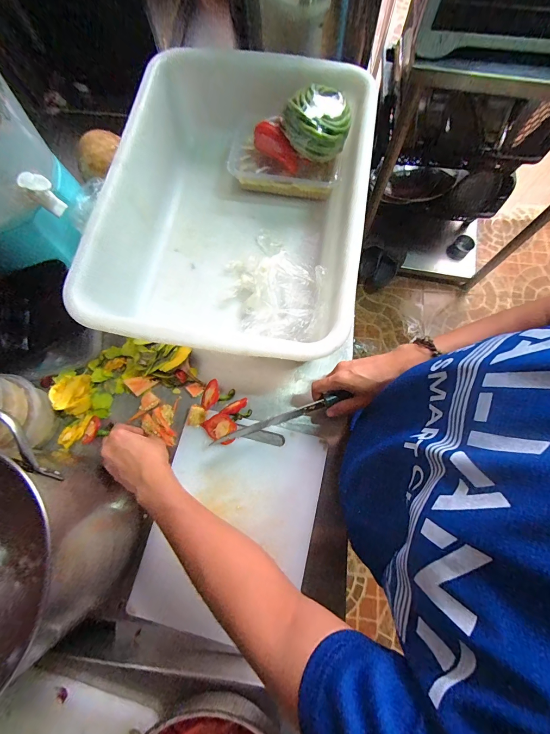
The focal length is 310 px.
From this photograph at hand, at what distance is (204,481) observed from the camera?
0.433m

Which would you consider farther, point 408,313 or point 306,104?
point 408,313

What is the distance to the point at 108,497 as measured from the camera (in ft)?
1.258

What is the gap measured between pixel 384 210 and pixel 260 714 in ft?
5.025

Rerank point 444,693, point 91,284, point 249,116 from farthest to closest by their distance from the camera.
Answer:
1. point 249,116
2. point 91,284
3. point 444,693

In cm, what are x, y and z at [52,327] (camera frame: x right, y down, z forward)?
(-38.2, -6.9, 52.9)

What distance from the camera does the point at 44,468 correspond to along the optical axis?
30.4cm

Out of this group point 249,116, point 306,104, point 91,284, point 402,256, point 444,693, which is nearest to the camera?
point 444,693

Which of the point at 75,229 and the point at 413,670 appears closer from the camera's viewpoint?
the point at 413,670

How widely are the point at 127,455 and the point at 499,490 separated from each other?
0.359 meters

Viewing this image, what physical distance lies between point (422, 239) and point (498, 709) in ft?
5.185

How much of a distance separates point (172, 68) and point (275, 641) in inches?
29.31

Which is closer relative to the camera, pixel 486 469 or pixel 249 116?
pixel 486 469

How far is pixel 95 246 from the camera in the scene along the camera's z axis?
0.410m

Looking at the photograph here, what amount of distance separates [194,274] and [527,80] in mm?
823

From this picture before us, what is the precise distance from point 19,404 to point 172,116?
20.80 inches

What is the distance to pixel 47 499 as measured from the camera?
0.922ft

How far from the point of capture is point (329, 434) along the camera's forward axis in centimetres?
45.9

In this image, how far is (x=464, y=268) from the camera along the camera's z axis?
4.377 feet

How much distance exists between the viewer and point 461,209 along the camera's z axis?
1264mm

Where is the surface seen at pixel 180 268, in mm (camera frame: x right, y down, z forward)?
(-160, -166, 523)

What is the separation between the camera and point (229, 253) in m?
0.542

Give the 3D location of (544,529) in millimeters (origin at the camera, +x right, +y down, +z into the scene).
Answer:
(129, 77, 147)
